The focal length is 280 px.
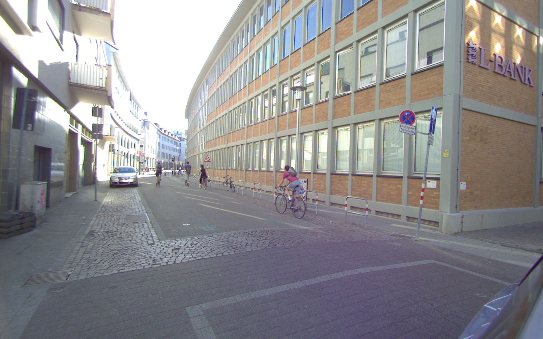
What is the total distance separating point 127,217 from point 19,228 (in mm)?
2537

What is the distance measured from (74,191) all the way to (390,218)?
14.5 meters

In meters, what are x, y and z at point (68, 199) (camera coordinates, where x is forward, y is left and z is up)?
(11.37, 8.07, -1.29)

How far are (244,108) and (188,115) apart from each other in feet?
139

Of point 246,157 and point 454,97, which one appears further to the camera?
point 246,157

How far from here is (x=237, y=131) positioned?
23795mm

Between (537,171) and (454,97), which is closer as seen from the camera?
(454,97)

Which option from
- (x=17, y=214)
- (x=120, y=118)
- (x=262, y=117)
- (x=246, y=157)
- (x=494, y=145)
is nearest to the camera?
(x=17, y=214)

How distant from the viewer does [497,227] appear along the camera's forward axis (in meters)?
8.29

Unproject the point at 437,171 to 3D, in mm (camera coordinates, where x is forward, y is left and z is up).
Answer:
(8331, -5022, -156)

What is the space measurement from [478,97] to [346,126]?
4.54m

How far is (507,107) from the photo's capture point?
360 inches

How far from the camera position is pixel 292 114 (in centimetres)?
1549

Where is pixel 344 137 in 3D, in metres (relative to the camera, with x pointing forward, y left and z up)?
(11.93, -3.24, 1.17)

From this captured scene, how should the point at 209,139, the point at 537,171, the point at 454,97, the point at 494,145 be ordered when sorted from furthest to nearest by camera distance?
the point at 209,139 > the point at 537,171 > the point at 494,145 > the point at 454,97

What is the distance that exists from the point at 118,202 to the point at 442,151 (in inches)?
459

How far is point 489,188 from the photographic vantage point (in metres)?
8.75

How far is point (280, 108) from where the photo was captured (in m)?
16.9

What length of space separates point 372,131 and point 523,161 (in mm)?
5111

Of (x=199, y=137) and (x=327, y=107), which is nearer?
(x=327, y=107)

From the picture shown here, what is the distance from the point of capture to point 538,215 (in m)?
9.78

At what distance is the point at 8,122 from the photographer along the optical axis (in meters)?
6.06

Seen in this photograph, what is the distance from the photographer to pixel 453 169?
25.5 feet
